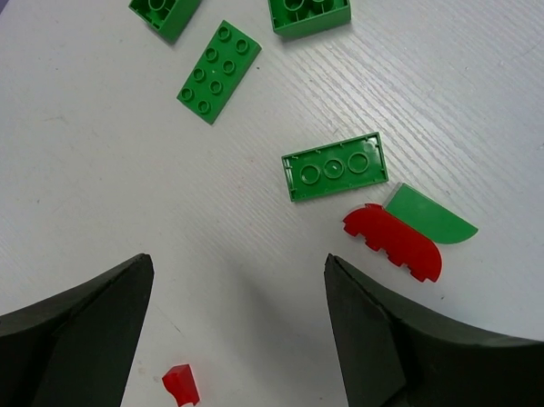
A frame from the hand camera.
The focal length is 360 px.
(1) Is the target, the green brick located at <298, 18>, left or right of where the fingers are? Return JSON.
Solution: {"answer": "right"}
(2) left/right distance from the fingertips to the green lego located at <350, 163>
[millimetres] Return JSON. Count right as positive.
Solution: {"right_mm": 69}
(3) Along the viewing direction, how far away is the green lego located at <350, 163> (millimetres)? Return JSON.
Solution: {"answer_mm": 232}
